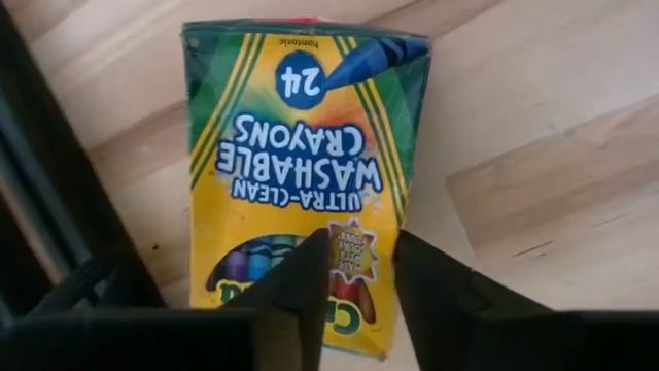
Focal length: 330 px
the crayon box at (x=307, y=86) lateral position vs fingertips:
0.017 m to the left.
